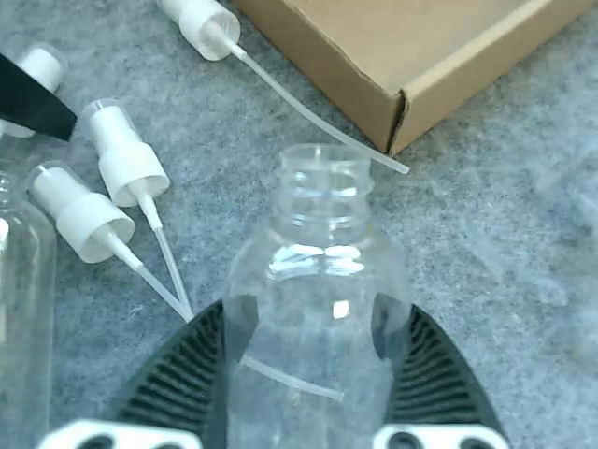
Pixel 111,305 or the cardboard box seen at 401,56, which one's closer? pixel 111,305
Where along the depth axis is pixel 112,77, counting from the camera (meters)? 0.202 meters
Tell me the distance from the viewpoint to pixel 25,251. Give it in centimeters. 15.7 centimeters
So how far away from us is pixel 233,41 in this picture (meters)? 0.193 meters
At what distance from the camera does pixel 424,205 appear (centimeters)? 17.0 centimeters
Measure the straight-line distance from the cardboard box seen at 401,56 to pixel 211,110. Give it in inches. 3.6 inches
